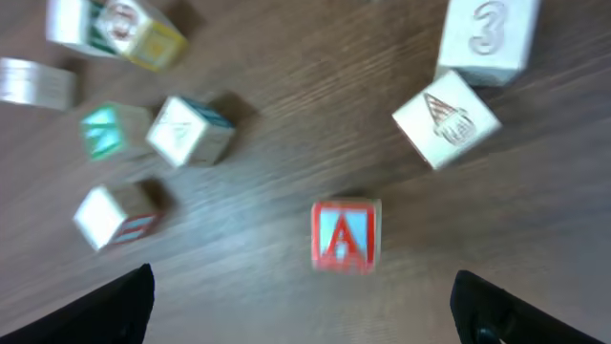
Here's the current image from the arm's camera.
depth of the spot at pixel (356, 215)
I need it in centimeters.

14.0

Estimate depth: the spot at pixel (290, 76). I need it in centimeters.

18.2

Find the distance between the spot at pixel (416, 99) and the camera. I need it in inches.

5.2

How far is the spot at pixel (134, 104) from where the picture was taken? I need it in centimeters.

22.1

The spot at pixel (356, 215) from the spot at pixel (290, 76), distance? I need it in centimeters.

9.2

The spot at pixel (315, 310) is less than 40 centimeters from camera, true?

Yes.

